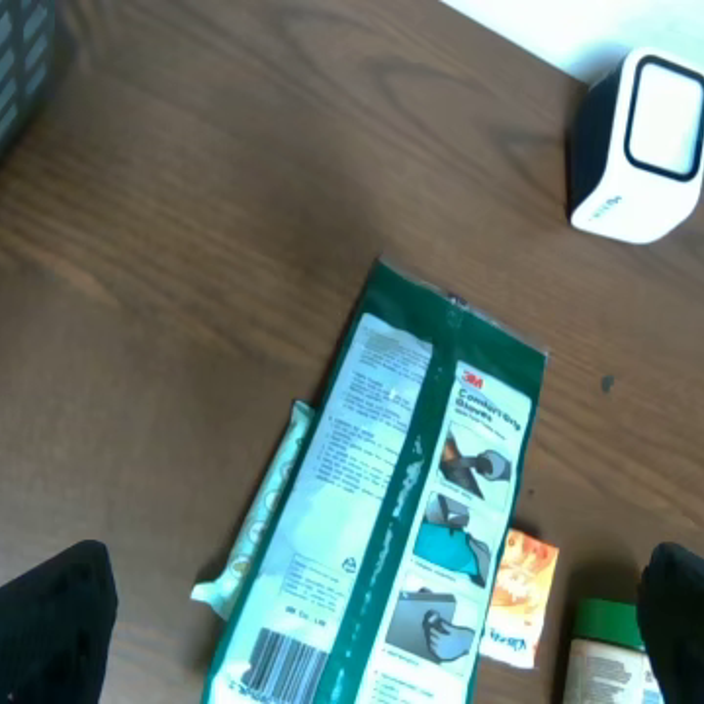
Q: What's the spacing between the jaw tips and the package at (397, 517)? Answer in centimetres. A rough figure will do. Format: JSON
A: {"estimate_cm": 27}
